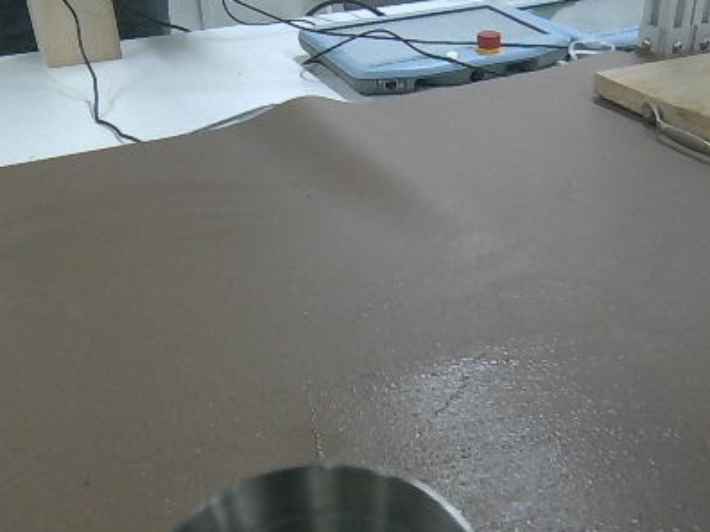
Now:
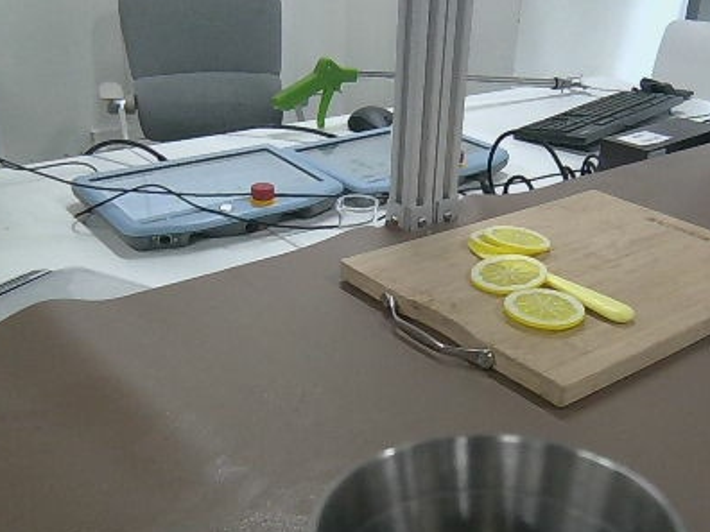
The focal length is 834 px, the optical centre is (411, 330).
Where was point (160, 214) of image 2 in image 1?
[387, 59]
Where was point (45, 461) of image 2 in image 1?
[318, 222]
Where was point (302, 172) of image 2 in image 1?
[526, 27]
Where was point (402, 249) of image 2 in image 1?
[662, 66]
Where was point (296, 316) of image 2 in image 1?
[550, 123]
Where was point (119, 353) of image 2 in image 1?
[375, 144]
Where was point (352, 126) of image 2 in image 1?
out of view
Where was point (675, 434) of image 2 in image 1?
out of view
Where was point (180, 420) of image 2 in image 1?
[443, 198]
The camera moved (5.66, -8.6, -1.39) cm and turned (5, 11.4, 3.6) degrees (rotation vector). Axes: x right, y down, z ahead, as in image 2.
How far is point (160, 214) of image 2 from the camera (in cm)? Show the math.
Same point in image 1: (387, 59)
Lens distortion: small
Without the rotation = (387, 59) rotated by (-5, -11.4, -3.6) degrees = (205, 139)
Parallax in y = 139 − 214 = -75 px
Pixels from centre = 139 − 330 = -191 px
Depth = (focal length × move down − pixels from centre × move ahead) / parallax = (834 × (-8.6) − (-191) × (-1.39)) / (-75) = (-7172.4 − 265.49) / (-75) = -7437.89 / (-75) = 99.2 cm
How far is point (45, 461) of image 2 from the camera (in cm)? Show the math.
Same point in image 1: (318, 222)
Lens distortion: small
Without the rotation = (318, 222) rotated by (-5, -11.4, -3.6) degrees = (141, 304)
Parallax in y = 304 − 461 = -157 px
Pixels from centre = 304 − 330 = -26 px
Depth = (focal length × move down − pixels from centre × move ahead) / parallax = (834 × (-8.6) − (-26) × (-1.39)) / (-157) = (-7172.4 − 36.14) / (-157) = -7208.54 / (-157) = 45.9 cm
